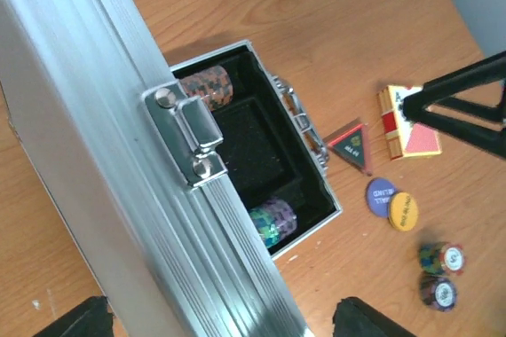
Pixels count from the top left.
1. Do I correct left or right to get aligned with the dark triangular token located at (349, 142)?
The answer is right.
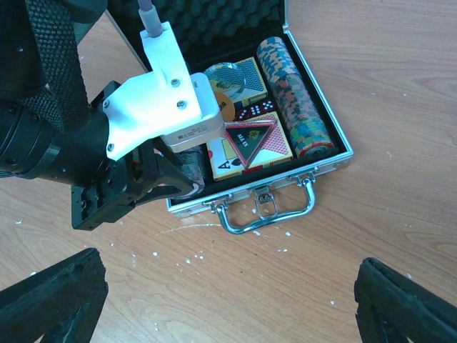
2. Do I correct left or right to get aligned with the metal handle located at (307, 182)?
The answer is right.
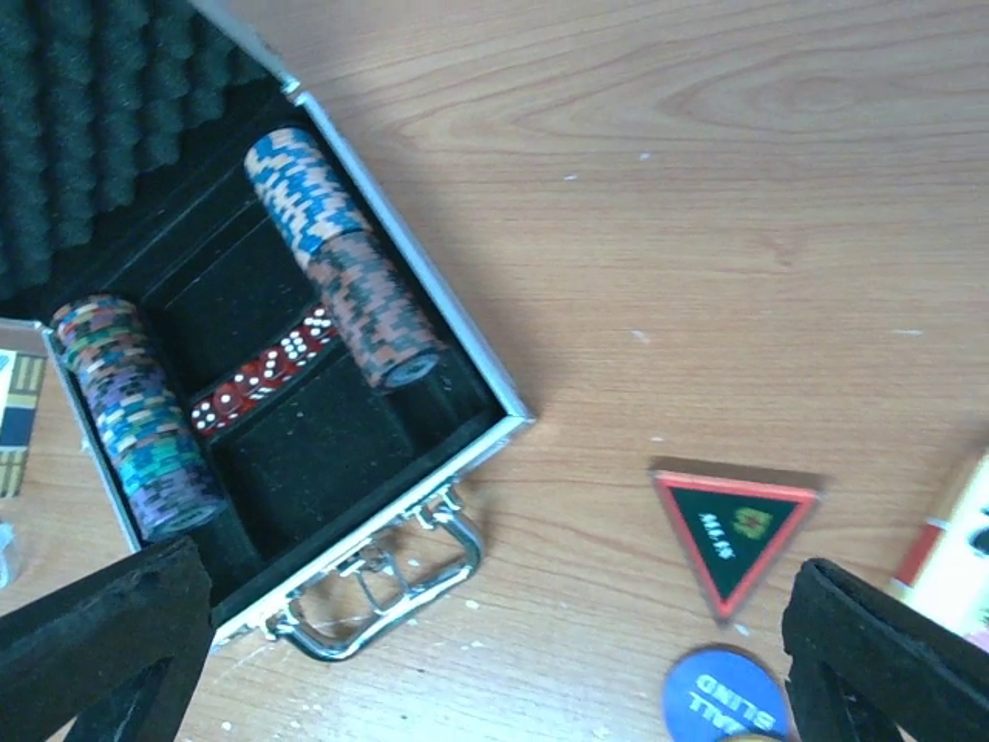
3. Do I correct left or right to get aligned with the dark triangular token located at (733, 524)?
The answer is right.
